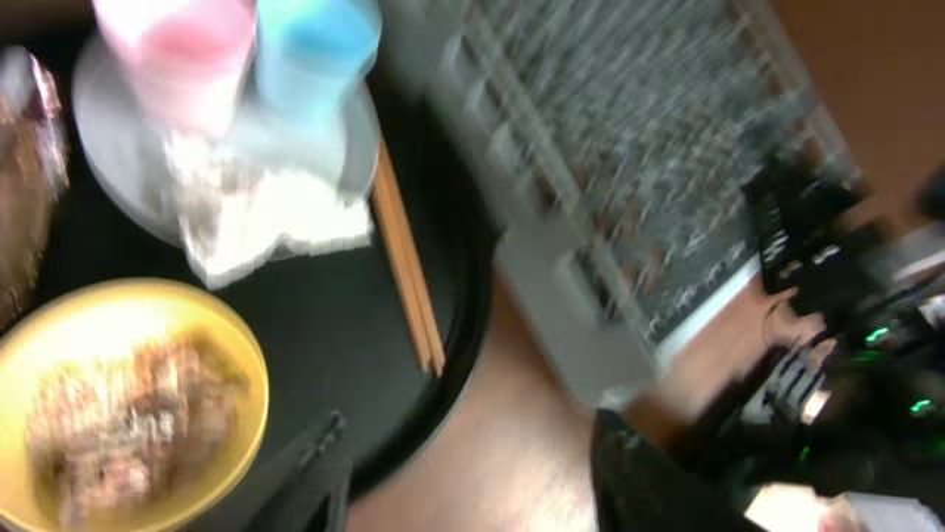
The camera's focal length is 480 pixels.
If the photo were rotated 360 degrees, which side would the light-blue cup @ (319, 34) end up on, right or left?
left
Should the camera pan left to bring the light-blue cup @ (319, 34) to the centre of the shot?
yes
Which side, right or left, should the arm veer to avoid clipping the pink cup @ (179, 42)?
right
